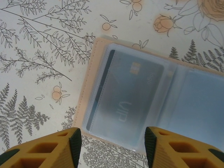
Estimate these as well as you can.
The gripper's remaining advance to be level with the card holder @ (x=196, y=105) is 41 mm.
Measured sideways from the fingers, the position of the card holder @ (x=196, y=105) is 80 mm to the right.
